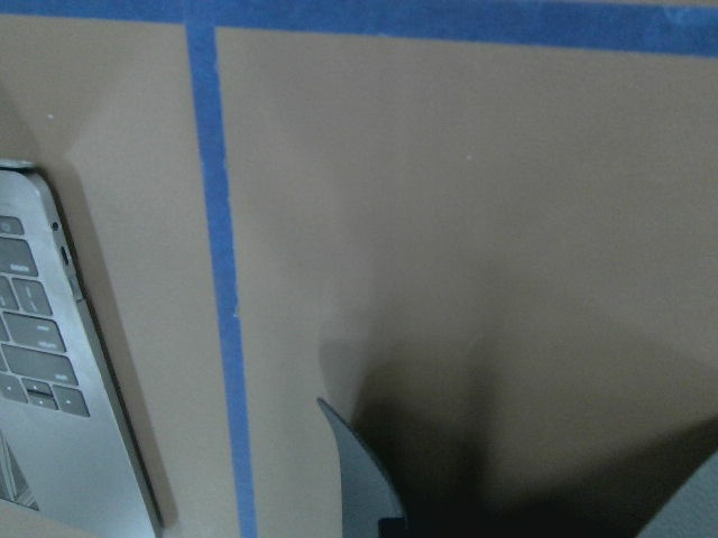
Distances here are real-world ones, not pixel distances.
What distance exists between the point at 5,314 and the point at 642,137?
0.834ft

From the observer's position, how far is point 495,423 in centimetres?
18.0

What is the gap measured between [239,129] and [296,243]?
41 millimetres

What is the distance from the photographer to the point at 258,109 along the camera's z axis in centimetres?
15.7

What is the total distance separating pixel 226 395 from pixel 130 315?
5.2 cm

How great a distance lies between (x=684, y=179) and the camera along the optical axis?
12.8 cm

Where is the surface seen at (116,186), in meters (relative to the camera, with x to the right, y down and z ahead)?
(-0.089, -0.029, 0.188)

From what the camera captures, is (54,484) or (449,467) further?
(54,484)

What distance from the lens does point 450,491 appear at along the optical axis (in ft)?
0.661

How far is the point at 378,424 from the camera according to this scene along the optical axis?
0.650ft

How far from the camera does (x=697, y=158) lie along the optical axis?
0.411 ft

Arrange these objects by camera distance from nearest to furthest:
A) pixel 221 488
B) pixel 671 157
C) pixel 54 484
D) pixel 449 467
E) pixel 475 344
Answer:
pixel 671 157, pixel 475 344, pixel 449 467, pixel 221 488, pixel 54 484

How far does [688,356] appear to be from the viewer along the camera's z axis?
14.8cm

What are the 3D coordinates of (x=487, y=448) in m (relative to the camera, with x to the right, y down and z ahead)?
(0.046, 0.065, 0.186)

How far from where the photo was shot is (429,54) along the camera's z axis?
0.441 ft

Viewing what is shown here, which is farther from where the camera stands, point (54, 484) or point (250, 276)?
point (54, 484)

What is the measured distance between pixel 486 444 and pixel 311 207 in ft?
0.343

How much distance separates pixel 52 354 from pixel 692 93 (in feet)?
0.837

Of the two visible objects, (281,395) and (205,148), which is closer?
(205,148)

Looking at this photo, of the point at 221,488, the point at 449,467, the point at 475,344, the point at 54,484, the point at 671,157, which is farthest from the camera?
the point at 54,484

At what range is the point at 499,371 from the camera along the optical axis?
0.170 m

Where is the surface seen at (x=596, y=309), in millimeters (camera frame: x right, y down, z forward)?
(69, 12, 150)

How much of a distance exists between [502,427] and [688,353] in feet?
0.207
